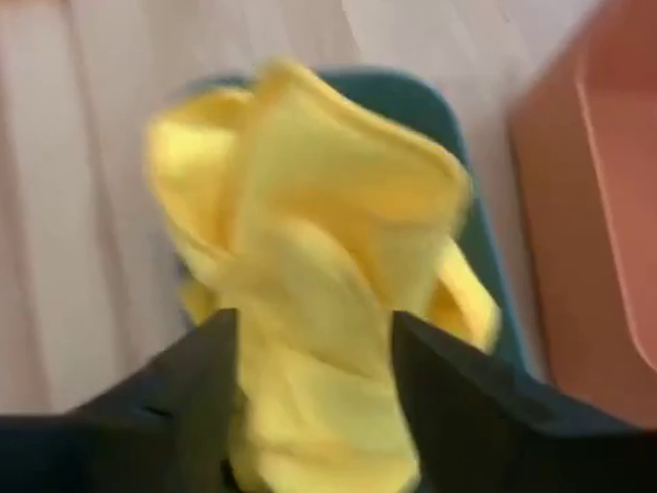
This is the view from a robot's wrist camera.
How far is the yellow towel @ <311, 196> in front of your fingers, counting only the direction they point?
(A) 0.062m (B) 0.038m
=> A
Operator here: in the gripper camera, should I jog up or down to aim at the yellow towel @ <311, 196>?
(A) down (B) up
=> B
